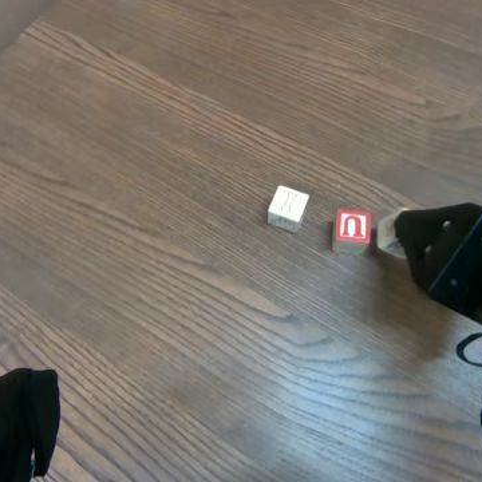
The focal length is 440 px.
The red-marked cube at 354,221 measures 3.3 cm across.
The cream-white cube at 285,213 measures 3.2 cm across.
Taking depth into account, the red-marked cube at 354,221 and the cream-white cube at 285,213 are 6.1 cm apart.
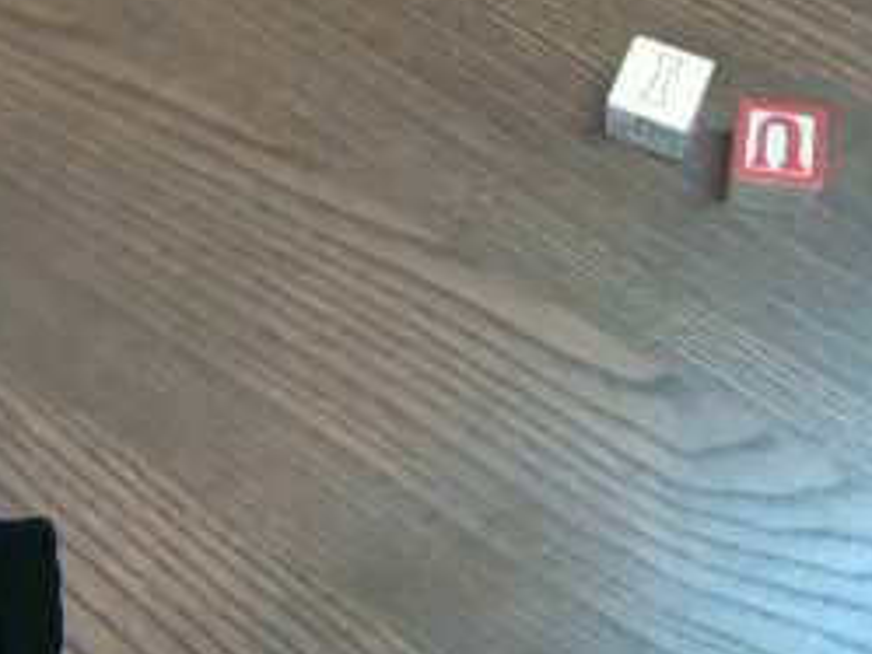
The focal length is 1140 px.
Taking depth into account, the red-marked cube at 775,176 and the cream-white cube at 653,113 are 4.7 cm apart.
